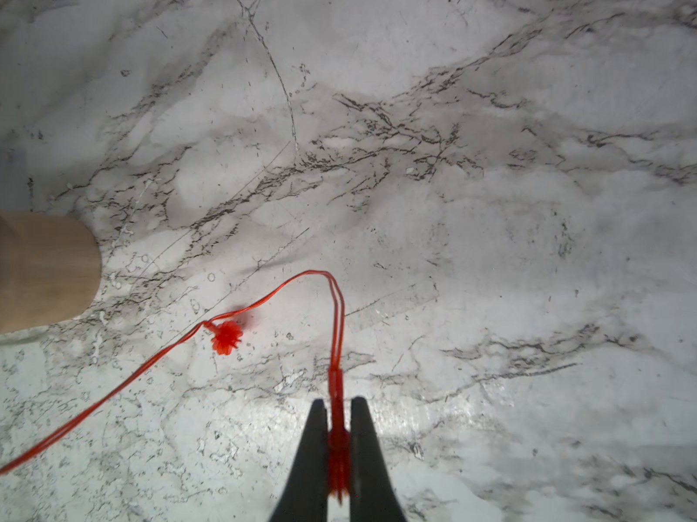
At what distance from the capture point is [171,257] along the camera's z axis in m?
0.204

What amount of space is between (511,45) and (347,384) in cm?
21.5

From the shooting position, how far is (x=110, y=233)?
21.1cm

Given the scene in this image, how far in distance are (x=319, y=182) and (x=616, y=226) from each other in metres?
0.171

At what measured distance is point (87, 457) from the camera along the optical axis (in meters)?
0.213

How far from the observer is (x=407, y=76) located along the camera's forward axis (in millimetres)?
181

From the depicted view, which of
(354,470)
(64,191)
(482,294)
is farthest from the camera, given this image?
(64,191)

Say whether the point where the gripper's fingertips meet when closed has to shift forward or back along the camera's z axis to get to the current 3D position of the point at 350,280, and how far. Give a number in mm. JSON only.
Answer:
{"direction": "forward", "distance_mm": 90}

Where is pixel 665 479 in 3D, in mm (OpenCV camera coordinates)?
(167, 108, 164)

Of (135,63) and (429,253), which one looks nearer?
(429,253)

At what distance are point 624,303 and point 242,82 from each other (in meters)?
0.264

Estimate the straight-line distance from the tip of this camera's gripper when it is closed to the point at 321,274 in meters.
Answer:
0.102

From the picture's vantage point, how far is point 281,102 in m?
0.192

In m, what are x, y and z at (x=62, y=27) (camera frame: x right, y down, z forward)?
(-0.226, -0.172, 0.217)

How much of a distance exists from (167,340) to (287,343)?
8.9 centimetres

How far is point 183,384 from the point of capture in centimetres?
20.2

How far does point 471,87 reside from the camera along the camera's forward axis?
0.176 m

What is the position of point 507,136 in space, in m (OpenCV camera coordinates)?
(0.093, -0.068, 0.173)

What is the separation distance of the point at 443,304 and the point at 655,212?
0.120m

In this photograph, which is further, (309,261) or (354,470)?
(309,261)

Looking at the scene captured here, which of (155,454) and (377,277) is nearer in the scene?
(377,277)

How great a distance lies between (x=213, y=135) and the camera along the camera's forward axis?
7.84 inches

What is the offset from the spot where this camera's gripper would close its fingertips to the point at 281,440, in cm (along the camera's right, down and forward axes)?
(-4.1, 6.1, 9.6)

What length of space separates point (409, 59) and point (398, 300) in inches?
5.51

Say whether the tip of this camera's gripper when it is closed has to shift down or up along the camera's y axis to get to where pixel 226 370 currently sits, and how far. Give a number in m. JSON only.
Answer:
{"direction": "down", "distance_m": 0.021}

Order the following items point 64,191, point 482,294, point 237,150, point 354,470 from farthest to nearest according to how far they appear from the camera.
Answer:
point 64,191, point 237,150, point 482,294, point 354,470

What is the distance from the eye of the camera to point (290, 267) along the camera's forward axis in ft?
0.630
